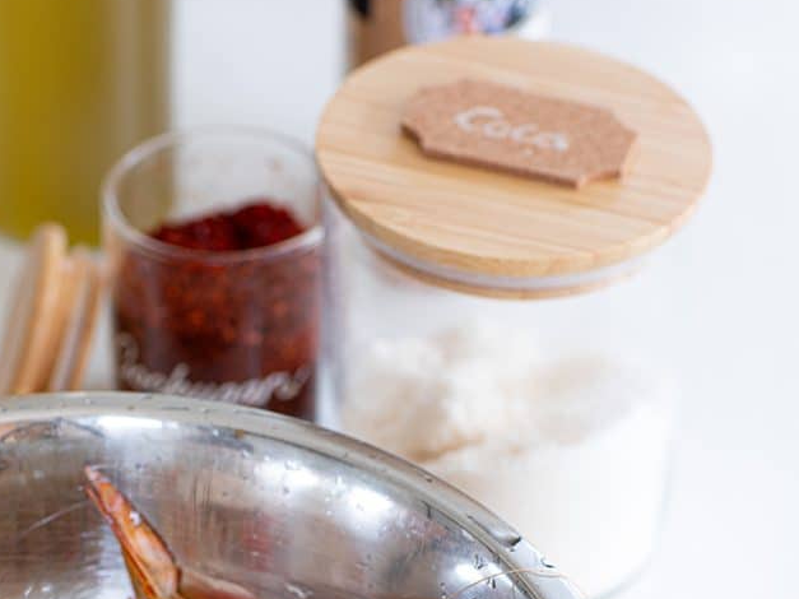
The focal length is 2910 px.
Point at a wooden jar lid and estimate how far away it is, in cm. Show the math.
Location: (505, 203)
Edge pixels: (316, 156), (704, 185)
Size in the image = √((704 - 316)² + (185 - 156)²) = 389 px
Actual size ≈ 10.4 cm
Distance = focal length · actual size / size in the image = 2910 · 10.4 / 389 = 77.8 cm
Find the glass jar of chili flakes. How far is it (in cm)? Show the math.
Location: (217, 268)
Edge pixels: (199, 131), (241, 403)
Size in the image = √((241 - 199)² + (403 - 131)²) = 275 px
Actual size ≈ 8.2 cm
Distance = focal length · actual size / size in the image = 2910 · 8.2 / 275 = 86.8 cm
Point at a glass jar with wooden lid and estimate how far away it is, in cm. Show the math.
Location: (505, 279)
Edge pixels: (464, 42), (585, 591)
Size in the image = √((585 - 464)² + (591 - 42)²) = 562 px
Actual size ≈ 15.8 cm
Distance = focal length · actual size / size in the image = 2910 · 15.8 / 562 = 81.8 cm
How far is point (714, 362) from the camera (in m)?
0.96
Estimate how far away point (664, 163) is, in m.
0.79
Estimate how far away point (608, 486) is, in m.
0.83
